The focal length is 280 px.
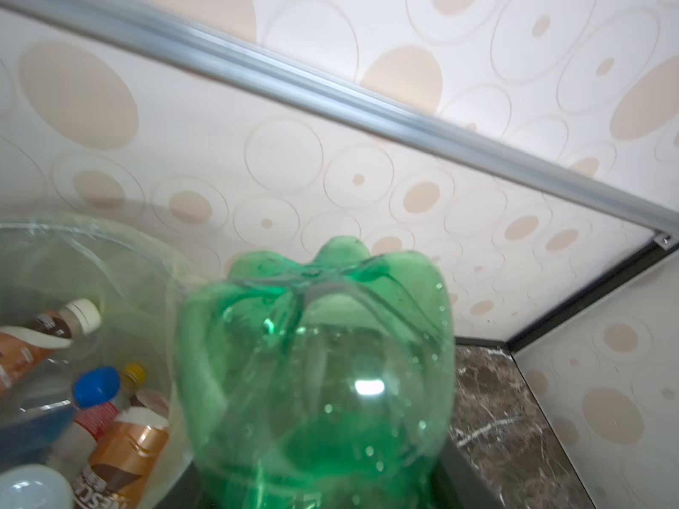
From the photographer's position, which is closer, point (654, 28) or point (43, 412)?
point (43, 412)

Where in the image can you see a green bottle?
(320, 374)

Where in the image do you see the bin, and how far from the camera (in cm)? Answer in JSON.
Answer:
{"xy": [54, 225], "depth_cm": 22.8}

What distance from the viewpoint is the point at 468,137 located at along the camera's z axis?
36.8cm

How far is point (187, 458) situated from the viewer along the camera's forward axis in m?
0.151

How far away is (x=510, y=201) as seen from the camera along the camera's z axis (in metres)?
0.498

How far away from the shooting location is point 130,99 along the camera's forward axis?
303 millimetres

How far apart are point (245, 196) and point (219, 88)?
5.43 inches

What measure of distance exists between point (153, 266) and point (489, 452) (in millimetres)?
673

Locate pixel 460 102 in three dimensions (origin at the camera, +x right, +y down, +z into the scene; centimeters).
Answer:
(14.8, -17.6, 36.0)

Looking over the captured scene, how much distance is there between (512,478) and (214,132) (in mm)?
760

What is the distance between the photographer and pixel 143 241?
0.241 metres

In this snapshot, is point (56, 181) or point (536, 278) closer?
point (56, 181)

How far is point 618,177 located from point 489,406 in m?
0.483

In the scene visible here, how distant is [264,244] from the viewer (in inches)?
18.97

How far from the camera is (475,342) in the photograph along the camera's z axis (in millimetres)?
786

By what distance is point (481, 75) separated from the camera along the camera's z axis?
34.2cm

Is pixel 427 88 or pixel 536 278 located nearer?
pixel 427 88

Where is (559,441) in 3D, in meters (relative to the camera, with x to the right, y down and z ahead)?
(0.496, 0.397, 0.670)
